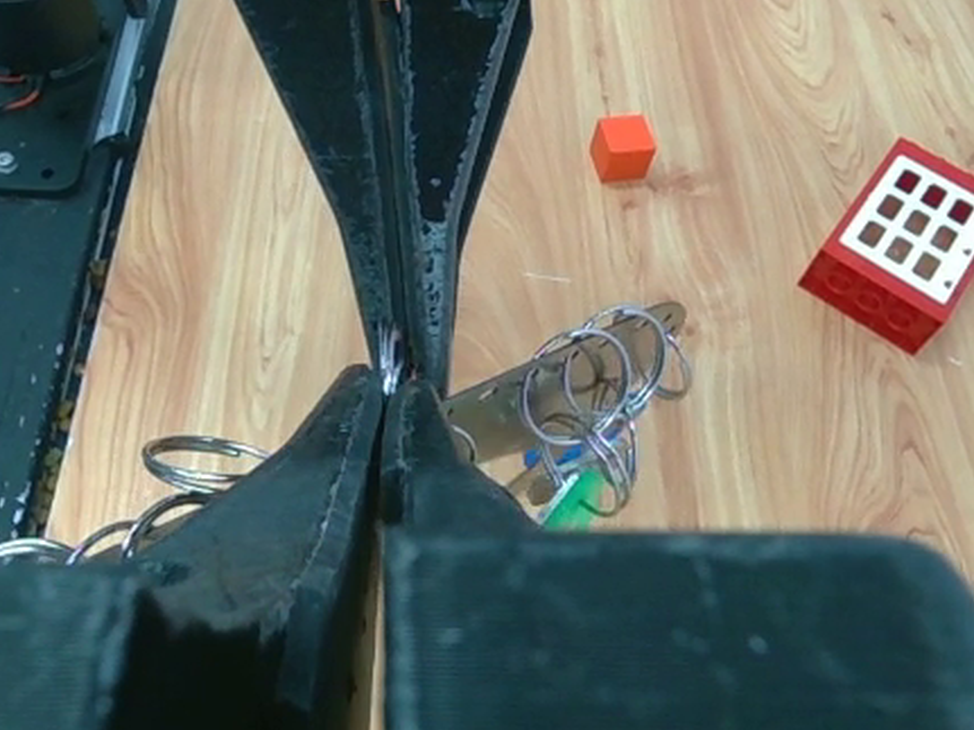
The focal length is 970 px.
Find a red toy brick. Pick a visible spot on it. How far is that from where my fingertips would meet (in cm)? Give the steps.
Where the fingertips would meet: at (387, 394), depth ~ 14.9 cm
Red toy brick: at (905, 249), depth ~ 45.9 cm
Ahead = object depth - fingertip depth = 45.9 - 14.9 = 31.0 cm
Right of the fingertips ~ 23.4 cm
Down from the fingertips ~ -3.1 cm
Straight-line distance = sqrt(ahead**2 + right**2 + down**2) = sqrt(31.0**2 + 23.4**2 + (-3.1)**2) = 39.0 cm
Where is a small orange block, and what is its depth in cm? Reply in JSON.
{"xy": [624, 141], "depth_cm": 50.0}
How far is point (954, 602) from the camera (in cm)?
3.6
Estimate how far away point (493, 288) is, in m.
0.473
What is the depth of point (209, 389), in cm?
43.4
